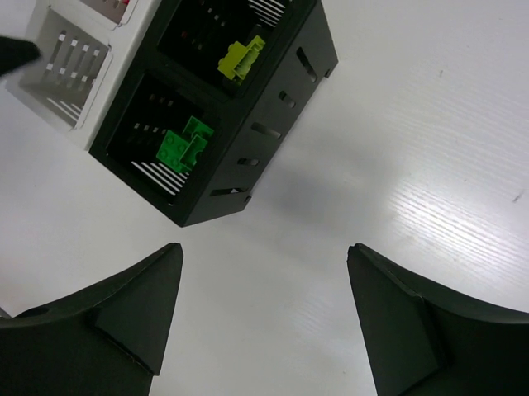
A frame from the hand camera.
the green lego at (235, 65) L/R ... left
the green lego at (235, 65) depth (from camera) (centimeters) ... 29.7
